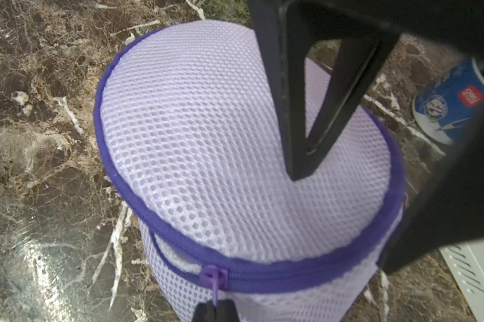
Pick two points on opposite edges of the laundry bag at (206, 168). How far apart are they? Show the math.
True size ≈ 15.0 cm
Edges: (97, 92), (367, 282)
Size in pixels = √((367 - 97)² + (282 - 92)²) = 330 px
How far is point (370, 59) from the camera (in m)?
0.102
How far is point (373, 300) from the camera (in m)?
0.226
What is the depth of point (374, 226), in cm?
11.4
